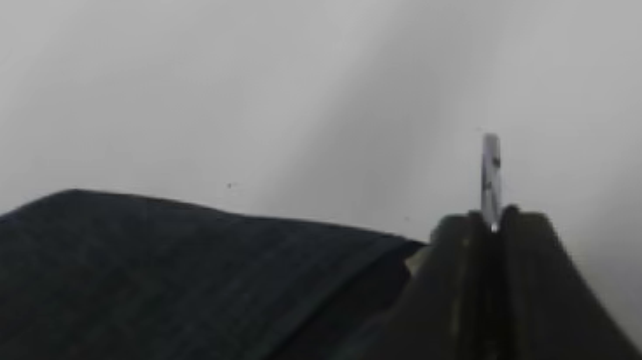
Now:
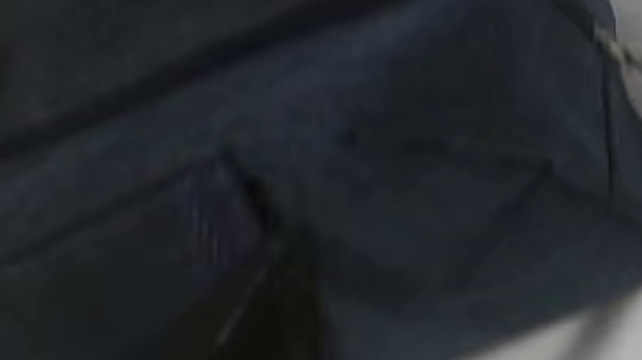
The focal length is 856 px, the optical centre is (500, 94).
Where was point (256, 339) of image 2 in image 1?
on the gripper
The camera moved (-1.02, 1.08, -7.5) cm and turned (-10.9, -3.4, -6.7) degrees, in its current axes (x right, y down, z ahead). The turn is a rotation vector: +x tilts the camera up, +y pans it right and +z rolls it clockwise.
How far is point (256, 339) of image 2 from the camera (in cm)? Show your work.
Match in image 1: it moves with the camera, so can't triangulate
Depth by eye: about 9.2 cm
